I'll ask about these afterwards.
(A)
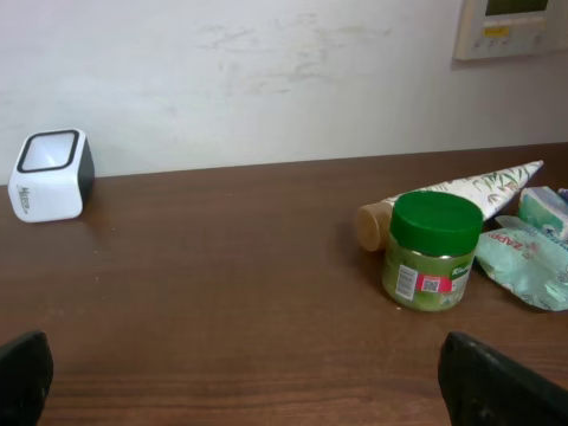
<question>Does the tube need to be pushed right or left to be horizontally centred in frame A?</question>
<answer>left</answer>
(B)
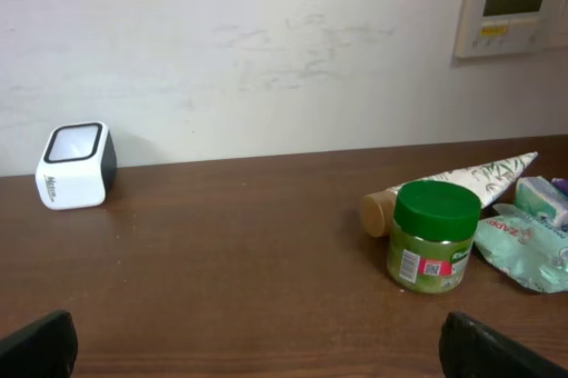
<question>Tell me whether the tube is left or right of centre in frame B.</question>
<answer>right</answer>
